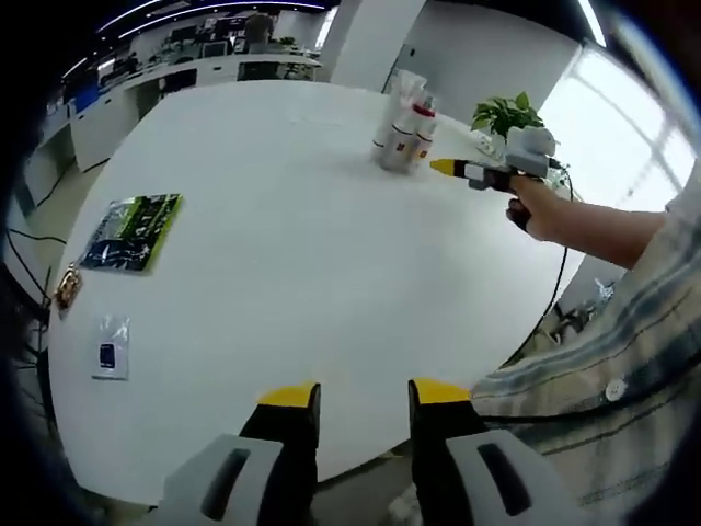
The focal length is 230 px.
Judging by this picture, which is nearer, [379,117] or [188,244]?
[188,244]

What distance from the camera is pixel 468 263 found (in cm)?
30.9

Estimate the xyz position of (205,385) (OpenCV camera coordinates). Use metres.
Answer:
(-0.121, 0.083, 0.136)

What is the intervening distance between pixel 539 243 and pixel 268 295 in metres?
0.637

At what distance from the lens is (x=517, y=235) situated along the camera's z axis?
44.3 centimetres

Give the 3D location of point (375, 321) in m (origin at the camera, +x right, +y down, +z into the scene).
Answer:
(0.013, 0.041, 0.215)

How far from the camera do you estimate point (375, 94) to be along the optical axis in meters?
0.833

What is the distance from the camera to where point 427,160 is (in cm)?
48.4

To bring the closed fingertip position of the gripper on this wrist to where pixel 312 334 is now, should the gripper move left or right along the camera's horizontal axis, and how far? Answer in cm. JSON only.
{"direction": "left", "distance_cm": 3.9}

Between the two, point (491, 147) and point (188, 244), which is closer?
point (188, 244)

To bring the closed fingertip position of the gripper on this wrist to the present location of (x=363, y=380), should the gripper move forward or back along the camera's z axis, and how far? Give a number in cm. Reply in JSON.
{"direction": "forward", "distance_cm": 5.6}

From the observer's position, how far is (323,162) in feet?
1.111

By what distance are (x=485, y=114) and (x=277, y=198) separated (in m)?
1.034

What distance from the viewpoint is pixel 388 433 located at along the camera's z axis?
0.524 feet

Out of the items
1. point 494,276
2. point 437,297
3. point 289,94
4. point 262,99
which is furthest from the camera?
point 289,94

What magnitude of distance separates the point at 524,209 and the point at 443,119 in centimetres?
102.8

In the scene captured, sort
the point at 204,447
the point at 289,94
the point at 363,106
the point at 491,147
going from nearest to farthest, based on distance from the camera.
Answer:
the point at 204,447, the point at 289,94, the point at 363,106, the point at 491,147

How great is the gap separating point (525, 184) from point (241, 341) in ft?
1.200

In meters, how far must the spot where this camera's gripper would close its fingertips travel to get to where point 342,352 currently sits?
0.068

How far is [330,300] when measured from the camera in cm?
21.2

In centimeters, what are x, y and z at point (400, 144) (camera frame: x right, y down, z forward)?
(6.6, -22.7, 34.1)

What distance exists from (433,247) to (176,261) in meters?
0.310

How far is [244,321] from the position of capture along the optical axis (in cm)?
17.6

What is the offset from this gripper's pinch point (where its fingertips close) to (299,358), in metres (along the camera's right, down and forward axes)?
(-0.047, 0.015, 0.051)

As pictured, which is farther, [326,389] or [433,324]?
[433,324]

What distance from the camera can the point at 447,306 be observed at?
253 millimetres

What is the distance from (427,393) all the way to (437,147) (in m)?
0.689
